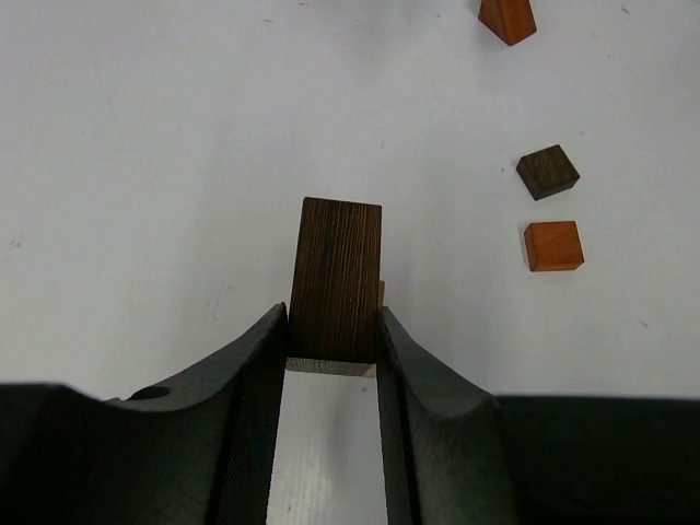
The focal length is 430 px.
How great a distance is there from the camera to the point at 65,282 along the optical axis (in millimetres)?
305

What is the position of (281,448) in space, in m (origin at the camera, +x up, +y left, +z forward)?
(-0.110, 0.040, 0.254)

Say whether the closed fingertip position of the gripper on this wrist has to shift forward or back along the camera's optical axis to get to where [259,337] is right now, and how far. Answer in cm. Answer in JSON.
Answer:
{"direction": "back", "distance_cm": 3.7}

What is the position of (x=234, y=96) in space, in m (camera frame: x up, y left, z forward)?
(0.141, 0.095, 0.356)

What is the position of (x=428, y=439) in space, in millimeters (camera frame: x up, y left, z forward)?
(-20, -9, 50)

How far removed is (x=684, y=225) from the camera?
285 mm

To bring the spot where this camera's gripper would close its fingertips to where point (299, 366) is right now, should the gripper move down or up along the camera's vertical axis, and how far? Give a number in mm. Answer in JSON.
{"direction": "down", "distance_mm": 20}

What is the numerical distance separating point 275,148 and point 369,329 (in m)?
0.230

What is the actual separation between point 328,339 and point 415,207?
0.609ft

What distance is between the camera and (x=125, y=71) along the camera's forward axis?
1.232ft

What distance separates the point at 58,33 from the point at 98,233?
22.8 cm

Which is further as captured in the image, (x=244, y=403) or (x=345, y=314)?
(x=345, y=314)

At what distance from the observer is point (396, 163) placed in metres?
0.320

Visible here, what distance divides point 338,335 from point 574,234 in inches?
8.02

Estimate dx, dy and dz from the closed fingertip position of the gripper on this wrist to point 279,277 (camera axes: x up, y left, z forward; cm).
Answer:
(0.9, 4.1, 14.5)

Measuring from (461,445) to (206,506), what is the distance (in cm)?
5.0

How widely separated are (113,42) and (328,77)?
209 millimetres

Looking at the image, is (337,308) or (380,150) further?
(380,150)

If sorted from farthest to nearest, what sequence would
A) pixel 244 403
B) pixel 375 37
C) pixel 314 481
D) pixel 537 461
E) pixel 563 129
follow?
pixel 375 37, pixel 563 129, pixel 314 481, pixel 244 403, pixel 537 461

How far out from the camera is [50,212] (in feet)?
1.074

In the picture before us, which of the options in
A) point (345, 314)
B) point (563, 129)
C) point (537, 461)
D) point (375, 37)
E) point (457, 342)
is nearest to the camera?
point (537, 461)

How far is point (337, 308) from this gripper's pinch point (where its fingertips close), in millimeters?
6

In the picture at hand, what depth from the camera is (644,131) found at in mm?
314

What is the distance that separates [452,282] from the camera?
28.3 cm

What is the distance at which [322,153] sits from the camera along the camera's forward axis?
1.076 ft

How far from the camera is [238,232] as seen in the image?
0.309 meters
